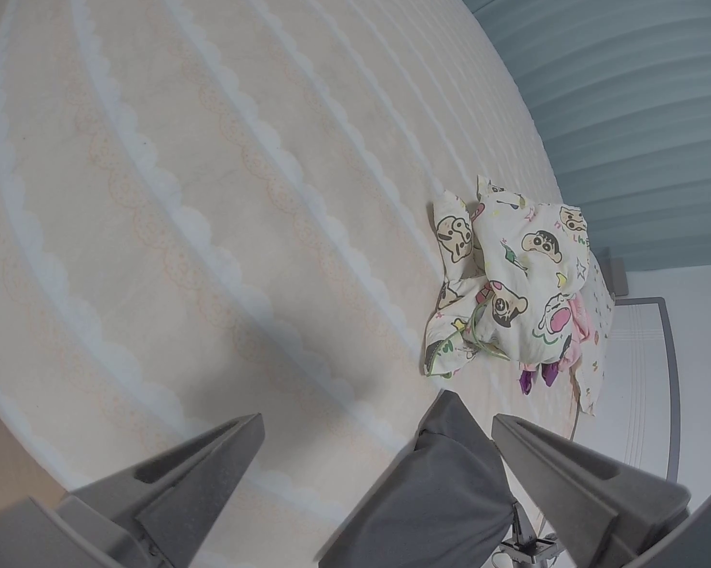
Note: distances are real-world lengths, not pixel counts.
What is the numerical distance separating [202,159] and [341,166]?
0.332ft

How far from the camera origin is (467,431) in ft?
0.709

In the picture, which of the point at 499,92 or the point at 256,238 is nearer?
the point at 256,238

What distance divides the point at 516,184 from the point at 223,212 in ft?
1.751

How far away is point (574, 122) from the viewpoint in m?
0.832

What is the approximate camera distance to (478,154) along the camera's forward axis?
0.341 m

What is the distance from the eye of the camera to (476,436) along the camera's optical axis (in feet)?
0.726

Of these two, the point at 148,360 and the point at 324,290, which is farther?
the point at 324,290

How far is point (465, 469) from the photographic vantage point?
7.94 inches

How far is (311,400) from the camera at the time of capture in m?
0.153

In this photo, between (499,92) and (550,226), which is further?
(499,92)

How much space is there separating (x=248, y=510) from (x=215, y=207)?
0.186 metres

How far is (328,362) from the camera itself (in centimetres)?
16.4

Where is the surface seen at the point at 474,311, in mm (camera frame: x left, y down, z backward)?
(-110, 25, -217)

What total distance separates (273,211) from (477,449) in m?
0.296

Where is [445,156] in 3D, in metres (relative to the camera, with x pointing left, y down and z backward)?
(-0.109, -0.161, -0.281)

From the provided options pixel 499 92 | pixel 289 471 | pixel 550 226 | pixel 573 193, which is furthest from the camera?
pixel 573 193

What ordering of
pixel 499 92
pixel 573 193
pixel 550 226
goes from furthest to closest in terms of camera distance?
pixel 573 193, pixel 499 92, pixel 550 226

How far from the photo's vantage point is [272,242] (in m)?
0.151

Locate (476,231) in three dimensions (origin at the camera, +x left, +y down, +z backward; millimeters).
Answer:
(-121, -54, -232)

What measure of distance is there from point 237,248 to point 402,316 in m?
0.138

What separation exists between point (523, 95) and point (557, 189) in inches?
22.42

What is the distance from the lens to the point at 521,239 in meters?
0.245
